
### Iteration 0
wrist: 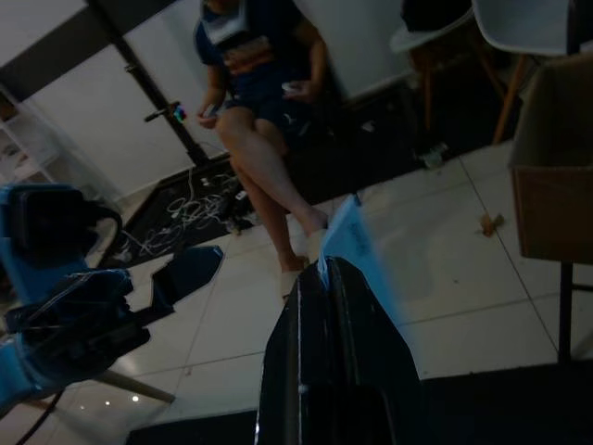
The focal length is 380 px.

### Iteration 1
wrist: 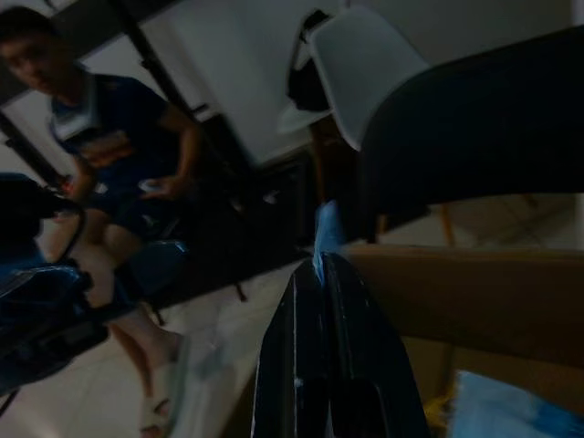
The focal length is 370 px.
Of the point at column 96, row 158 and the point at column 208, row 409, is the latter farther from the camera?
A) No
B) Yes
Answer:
A
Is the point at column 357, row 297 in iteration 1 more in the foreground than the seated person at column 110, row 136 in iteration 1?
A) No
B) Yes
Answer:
B
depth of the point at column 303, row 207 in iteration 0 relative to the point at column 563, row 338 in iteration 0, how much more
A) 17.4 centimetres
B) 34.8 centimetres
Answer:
B
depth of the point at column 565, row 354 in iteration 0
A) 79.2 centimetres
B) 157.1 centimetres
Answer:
A
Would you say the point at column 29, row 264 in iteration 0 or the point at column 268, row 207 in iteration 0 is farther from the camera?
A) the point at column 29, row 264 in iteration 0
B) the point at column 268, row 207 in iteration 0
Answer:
B
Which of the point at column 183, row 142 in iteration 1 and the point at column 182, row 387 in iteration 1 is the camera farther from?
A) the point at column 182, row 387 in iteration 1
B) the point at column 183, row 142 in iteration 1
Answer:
B
